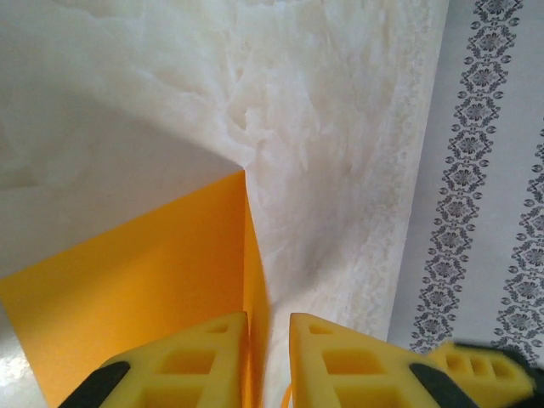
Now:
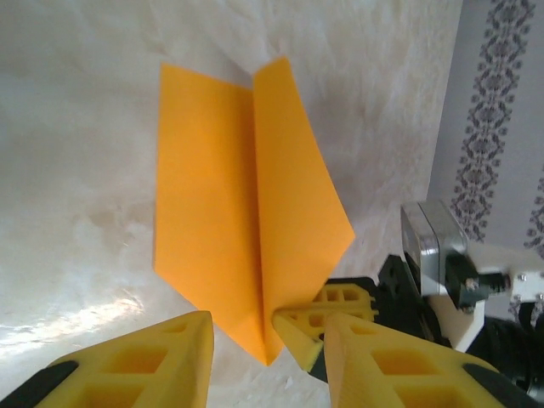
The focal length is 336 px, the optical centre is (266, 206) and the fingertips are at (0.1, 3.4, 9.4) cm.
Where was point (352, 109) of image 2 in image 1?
[337, 171]
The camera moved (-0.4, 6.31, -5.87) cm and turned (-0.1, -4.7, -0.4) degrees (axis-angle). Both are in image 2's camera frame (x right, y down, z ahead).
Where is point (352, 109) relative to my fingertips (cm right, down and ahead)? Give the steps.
Same point in image 1: (337, 171)
Lens distortion: small
Without the rotation = (337, 171) rotated by (0.1, 4.7, 0.4) degrees = (367, 170)
Shift in y = 170 - 109 = 61 px
Pixels from centre = 170 - 206 = -36 px
Depth = (focal length * move down - pixels from centre * move ahead) / shift = (336 * 6.31 - (-36) * (-5.87)) / 61 = (2120.16 - 211.32) / 61 = 1908.84 / 61 = 31.3 cm
Right of the camera ≈ 8.1 cm
Down from the camera ≈ -9.2 cm
From the fingertips = (right, down, depth) - fingertips = (8.1, -9.2, 31.3) - (0.1, 3.4, 9.4) = (8.0, -12.6, 21.9) cm
Between the fingers? no
